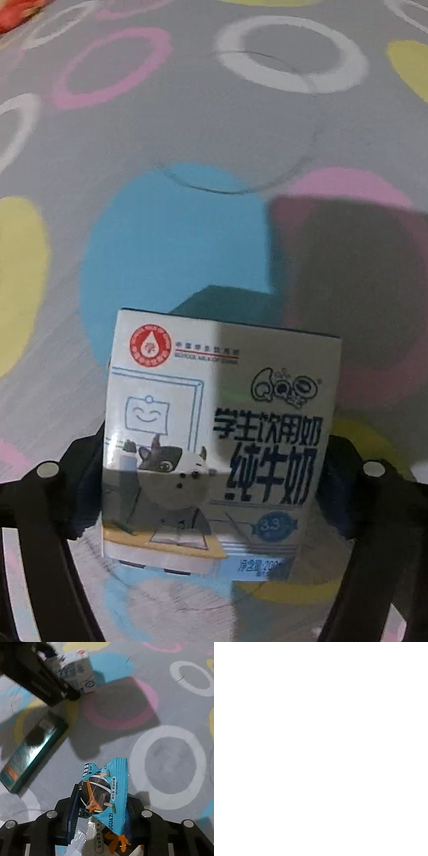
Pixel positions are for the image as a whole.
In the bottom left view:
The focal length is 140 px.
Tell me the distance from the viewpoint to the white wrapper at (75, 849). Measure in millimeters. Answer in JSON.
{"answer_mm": 118}
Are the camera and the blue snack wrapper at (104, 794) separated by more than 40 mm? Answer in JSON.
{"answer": true}
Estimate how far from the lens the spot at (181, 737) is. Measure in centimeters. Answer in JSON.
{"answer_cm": 16.5}
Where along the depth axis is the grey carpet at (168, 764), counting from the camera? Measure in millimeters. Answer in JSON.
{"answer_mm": 155}
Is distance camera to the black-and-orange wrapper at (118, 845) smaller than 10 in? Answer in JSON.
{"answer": true}
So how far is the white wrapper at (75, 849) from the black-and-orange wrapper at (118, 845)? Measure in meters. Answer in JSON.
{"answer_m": 0.047}
